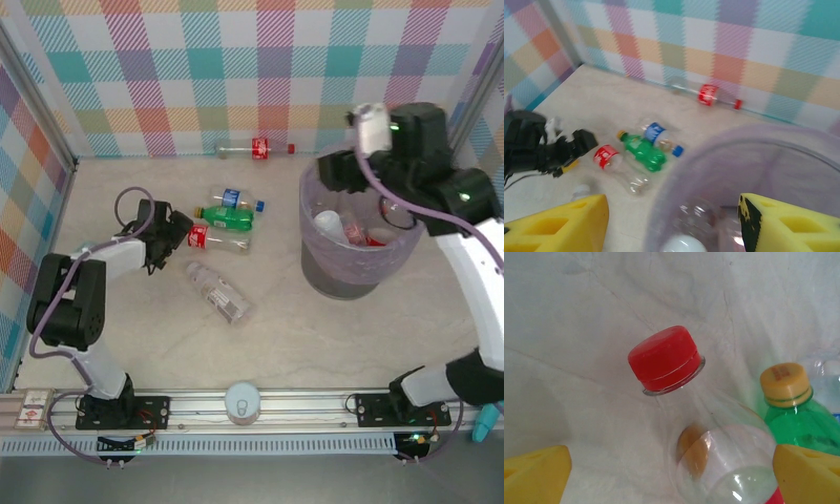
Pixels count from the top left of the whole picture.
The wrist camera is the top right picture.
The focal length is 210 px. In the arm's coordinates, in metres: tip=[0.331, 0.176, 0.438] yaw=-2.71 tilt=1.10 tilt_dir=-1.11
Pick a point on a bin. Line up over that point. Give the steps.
Bin: at (756, 151)
Going straight down, the gripper lands at: (682, 248)
Error right in the image ≈ 0.097 m
Error up in the image ≈ 0.102 m
Image right, in the arm's axes = (cos(yaw), sin(yaw)) = (cos(-2.71), sin(-2.71)) = (-0.908, -0.418)
Image up, in the arm's axes = (-sin(yaw), cos(yaw)) = (0.418, -0.908)
Move = error right × image right + error up × image up = 0.097 × (-0.908, -0.418) + 0.102 × (0.418, -0.908) = (-0.045, -0.133) m
New position = tip + move = (0.331, 0.176) + (-0.045, -0.133) = (0.286, 0.043) m
Length of the move = √((-0.045)² + (-0.133)²) = 0.140 m
Lined up before the move (within 0.02 m)? 0.140 ≥ 0.02, so no
